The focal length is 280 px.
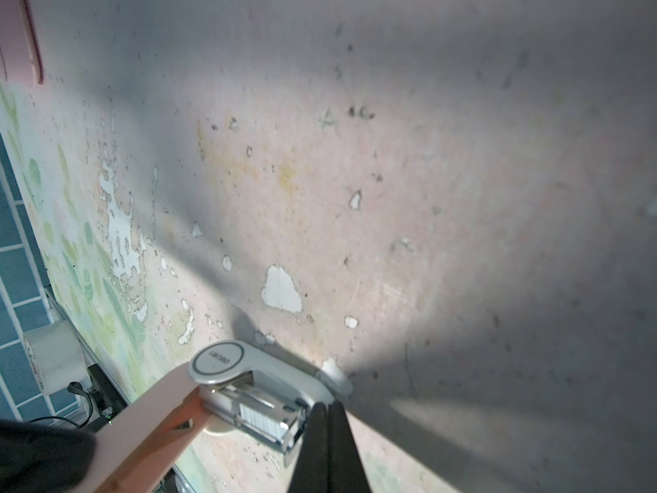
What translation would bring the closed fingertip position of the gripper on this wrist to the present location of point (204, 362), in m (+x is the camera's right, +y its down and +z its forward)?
(-0.048, -0.010, 0.019)

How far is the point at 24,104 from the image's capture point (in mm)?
242

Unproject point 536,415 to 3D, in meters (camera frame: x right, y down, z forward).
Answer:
(0.047, 0.036, 0.062)

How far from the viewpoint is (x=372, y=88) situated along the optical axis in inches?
2.62

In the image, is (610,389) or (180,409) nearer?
(610,389)

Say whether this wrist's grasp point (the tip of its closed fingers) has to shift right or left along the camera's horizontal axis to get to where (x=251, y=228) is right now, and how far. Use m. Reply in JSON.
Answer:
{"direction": "left", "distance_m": 0.027}

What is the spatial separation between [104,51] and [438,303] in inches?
7.14

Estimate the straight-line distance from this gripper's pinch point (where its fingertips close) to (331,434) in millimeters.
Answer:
16

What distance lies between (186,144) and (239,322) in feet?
0.25

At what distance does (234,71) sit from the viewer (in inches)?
3.56

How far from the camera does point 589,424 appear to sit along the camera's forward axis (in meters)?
0.06

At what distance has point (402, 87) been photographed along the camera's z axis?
63 mm

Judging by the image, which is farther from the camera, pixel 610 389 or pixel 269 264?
pixel 269 264

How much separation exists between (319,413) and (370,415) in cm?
2.0

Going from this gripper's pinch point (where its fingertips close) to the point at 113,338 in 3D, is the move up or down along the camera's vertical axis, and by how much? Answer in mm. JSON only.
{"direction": "down", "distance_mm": 35}

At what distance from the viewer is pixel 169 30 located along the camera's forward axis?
0.342 feet

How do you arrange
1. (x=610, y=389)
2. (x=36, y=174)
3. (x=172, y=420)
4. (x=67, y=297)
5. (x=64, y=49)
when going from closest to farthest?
(x=610, y=389), (x=172, y=420), (x=64, y=49), (x=36, y=174), (x=67, y=297)

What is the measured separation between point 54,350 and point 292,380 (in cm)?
48.2

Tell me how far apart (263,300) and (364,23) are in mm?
89

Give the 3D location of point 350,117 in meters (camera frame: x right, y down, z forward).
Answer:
(0.005, -0.030, 0.072)

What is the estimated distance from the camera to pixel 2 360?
1.462 feet

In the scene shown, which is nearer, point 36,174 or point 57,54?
point 57,54

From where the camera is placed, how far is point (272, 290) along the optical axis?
0.11 m

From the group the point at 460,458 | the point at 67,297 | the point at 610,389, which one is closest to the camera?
the point at 610,389

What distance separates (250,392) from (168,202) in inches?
3.70

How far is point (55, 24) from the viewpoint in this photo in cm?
16.1

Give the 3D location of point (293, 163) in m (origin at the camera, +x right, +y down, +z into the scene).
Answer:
(-0.011, -0.023, 0.085)
